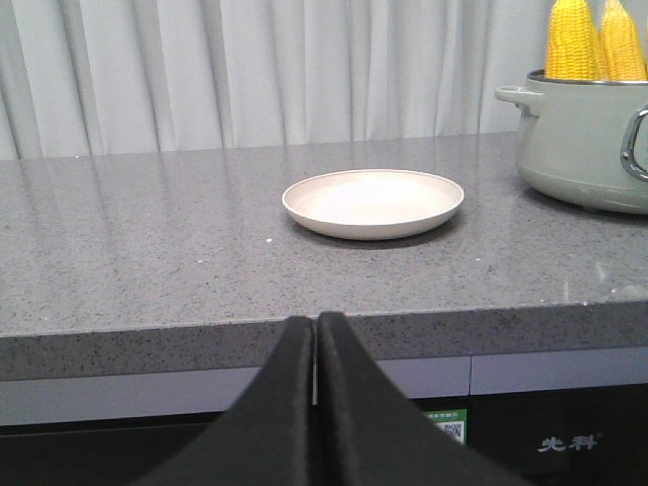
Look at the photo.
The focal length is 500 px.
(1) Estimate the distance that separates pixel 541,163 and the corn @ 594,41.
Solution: roughly 147 millimetres
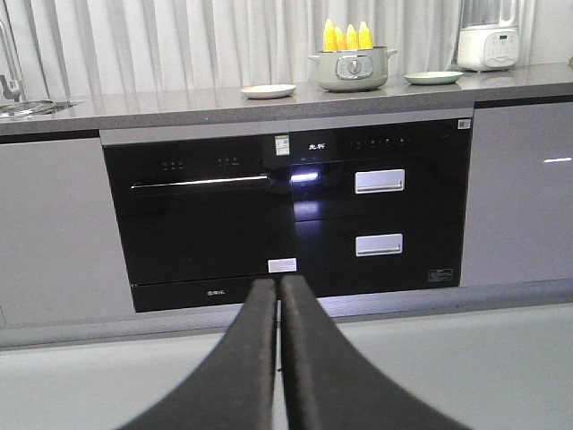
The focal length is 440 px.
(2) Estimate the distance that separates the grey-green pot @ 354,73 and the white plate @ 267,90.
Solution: roughly 331 millimetres
